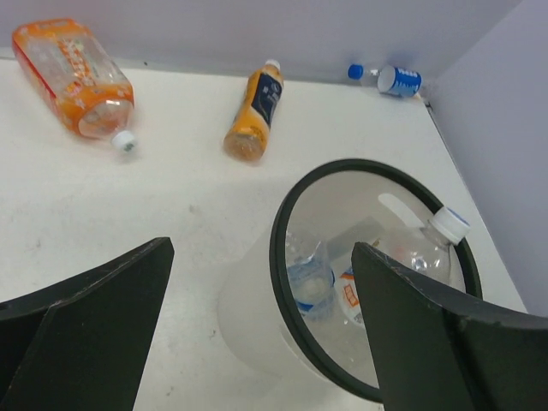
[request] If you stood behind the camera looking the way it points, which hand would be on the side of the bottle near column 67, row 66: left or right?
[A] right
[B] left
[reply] B
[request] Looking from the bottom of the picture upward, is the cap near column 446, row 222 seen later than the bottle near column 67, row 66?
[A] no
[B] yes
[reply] A
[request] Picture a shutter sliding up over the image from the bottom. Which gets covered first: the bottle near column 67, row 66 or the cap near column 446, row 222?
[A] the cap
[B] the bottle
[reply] A
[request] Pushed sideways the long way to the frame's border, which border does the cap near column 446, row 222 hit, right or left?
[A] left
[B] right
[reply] A
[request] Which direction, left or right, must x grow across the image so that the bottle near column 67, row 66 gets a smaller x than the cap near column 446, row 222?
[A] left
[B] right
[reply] B
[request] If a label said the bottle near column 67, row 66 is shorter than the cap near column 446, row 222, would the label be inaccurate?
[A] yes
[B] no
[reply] A
